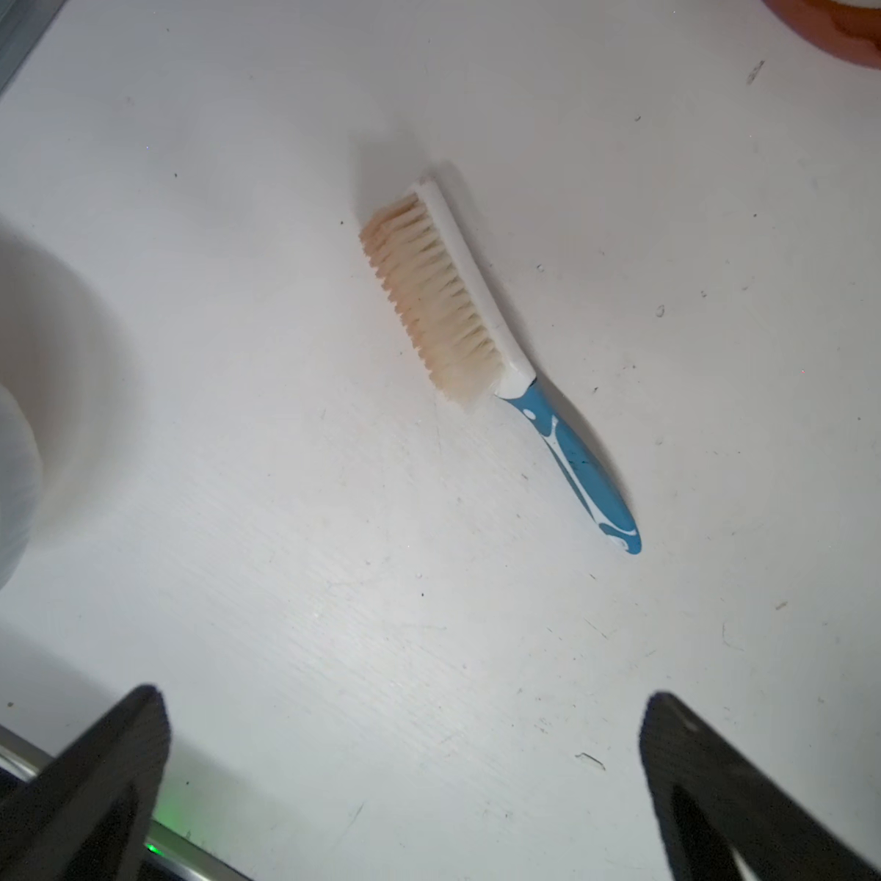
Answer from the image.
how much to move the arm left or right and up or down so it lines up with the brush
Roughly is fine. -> The offset is 0.00 m to the right and 0.06 m up.
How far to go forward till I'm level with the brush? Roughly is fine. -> Close to 0.14 m.
